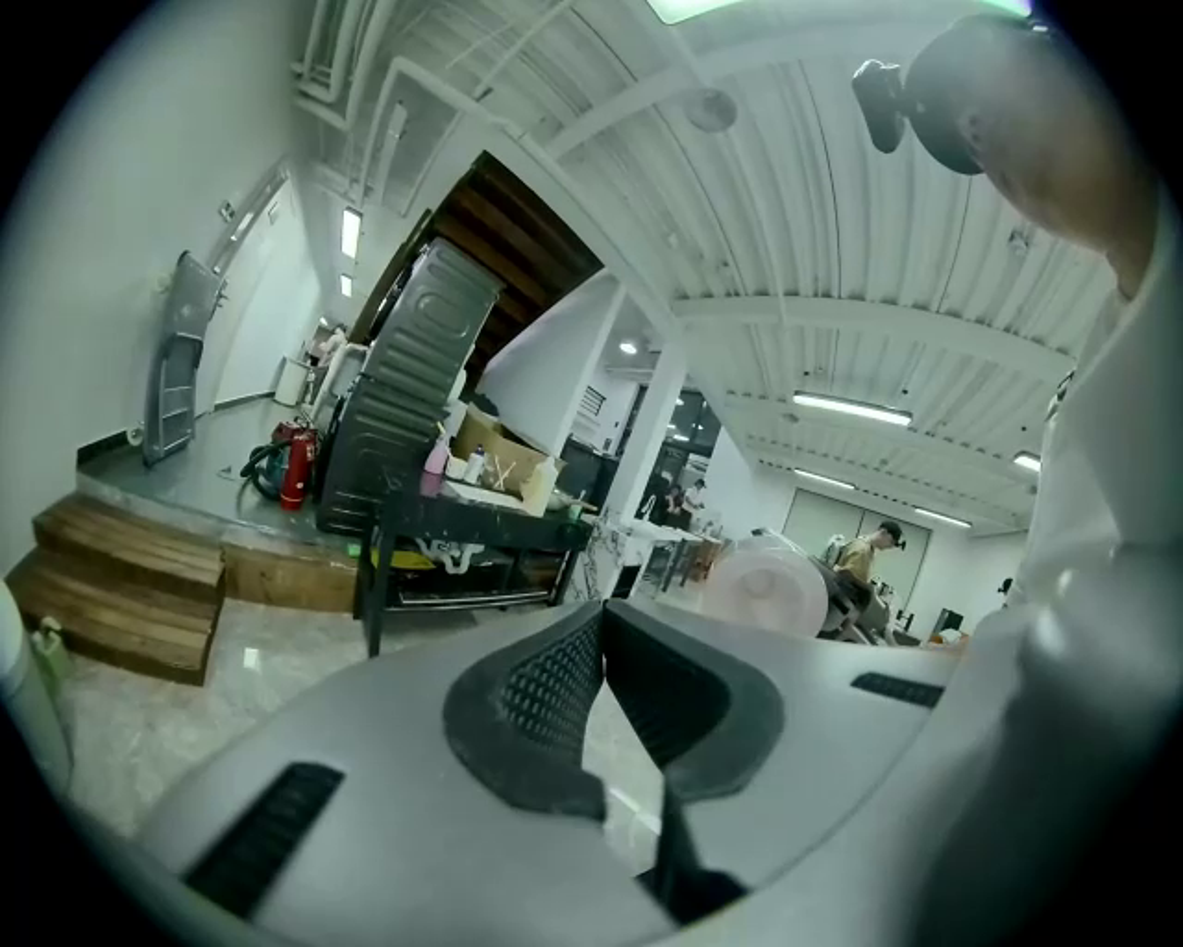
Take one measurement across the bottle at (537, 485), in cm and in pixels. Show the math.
True size ≈ 26.4 cm
Opposite edges: (528, 512), (549, 456)
Size in pixels = √((549 − 528)² + (512 − 456)²) = 60 px
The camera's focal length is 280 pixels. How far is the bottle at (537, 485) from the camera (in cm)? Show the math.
Distance from the camera = focal length × true size / size in pixels = 280 × 26.4 / 60 = 123.2 cm
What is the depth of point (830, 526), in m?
4.632
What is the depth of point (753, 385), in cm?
340.0
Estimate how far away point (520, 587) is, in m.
1.537
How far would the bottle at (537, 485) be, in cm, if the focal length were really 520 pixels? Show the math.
Distance from the camera = focal length × true size / size in pixels = 520 × 26.4 / 60 = 228.8 cm
